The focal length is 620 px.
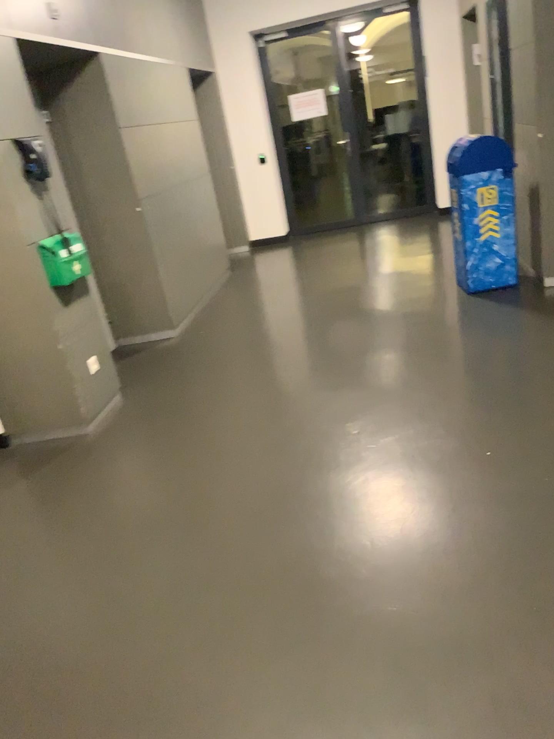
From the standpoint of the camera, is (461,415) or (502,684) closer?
(502,684)

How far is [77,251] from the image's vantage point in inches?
134

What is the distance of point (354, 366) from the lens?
3641 millimetres

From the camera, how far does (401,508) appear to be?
2311 millimetres

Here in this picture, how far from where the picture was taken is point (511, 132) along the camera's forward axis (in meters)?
4.15

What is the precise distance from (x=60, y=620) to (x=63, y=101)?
11.5 feet

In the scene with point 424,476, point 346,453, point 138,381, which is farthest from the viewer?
point 138,381

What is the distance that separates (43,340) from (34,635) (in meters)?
1.65

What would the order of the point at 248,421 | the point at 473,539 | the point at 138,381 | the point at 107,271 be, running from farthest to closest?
the point at 107,271, the point at 138,381, the point at 248,421, the point at 473,539

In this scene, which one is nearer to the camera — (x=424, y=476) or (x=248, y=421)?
(x=424, y=476)

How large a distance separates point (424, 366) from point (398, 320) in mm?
850

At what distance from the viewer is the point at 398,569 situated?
6.61 ft

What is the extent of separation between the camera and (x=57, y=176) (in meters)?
4.43

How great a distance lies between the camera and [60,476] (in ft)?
10.2

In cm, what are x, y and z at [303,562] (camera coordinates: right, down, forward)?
(9, 70, 213)

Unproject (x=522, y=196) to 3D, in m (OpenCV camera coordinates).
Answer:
(1.65, -1.10, 4.12)

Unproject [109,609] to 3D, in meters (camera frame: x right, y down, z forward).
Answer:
(-0.57, 0.85, 2.11)

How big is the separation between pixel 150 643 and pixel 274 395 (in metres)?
1.75

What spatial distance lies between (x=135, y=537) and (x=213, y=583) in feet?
1.64

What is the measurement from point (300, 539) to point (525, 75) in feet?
10.6

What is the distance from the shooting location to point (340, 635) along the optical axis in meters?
1.80

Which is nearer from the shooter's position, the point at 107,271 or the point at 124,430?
the point at 124,430

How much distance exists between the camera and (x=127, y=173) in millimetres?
4629
